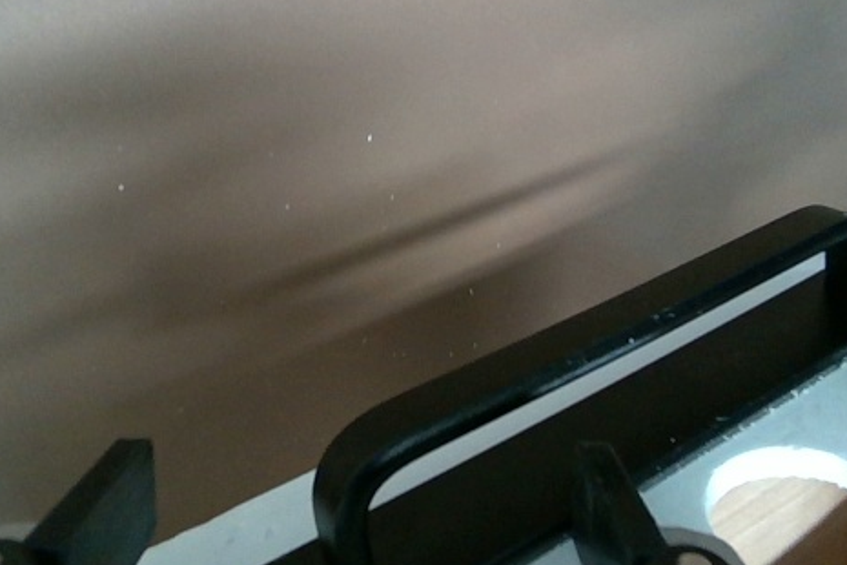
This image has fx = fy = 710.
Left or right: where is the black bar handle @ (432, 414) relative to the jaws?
Pretty sure it's right.
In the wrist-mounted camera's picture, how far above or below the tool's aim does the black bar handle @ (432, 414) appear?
A correction of 1.6 cm up.
